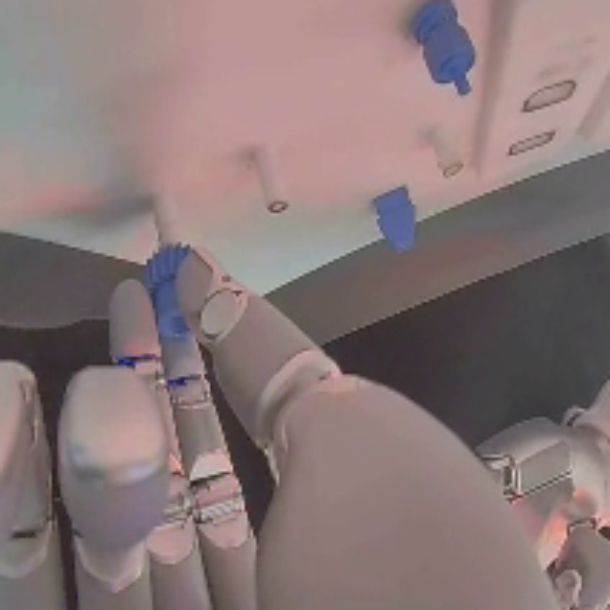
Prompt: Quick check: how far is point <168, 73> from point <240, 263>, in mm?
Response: Approximately 144 mm.

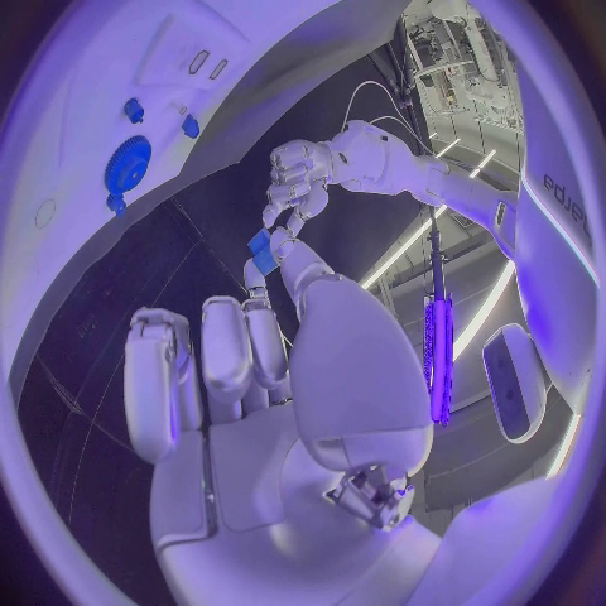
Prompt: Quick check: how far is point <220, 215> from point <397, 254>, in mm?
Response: Approximately 2301 mm.

